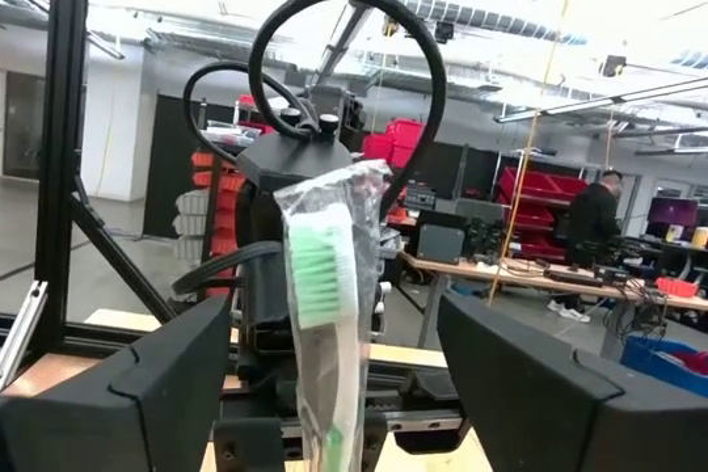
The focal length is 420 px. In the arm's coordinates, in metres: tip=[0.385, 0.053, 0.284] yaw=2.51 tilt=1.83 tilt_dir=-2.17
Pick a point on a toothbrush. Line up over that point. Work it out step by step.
Toothbrush: at (321, 249)
Spot straight below the gripper: (333, 310)
Error right in the picture ≈ -0.005 m
Error up in the picture ≈ -0.003 m
Picture right, in the arm's axes = (cos(yaw), sin(yaw)) = (cos(2.51), sin(2.51)) = (-0.807, 0.590)
Picture up, in the arm's axes = (-sin(yaw), cos(yaw)) = (-0.590, -0.807)
Move = error right × picture right + error up × picture up = -0.005 × (-0.807, 0.590) + (-0.003) × (-0.590, -0.807) = (0.006, -0.001) m
New position = tip + move = (0.385, 0.053) + (0.006, -0.001) = (0.391, 0.052) m
Length of the move = √(0.006² + (-0.001)²) = 0.006 m
Lined up before the move (within 0.02 m)? 0.006 < 0.02, so yes
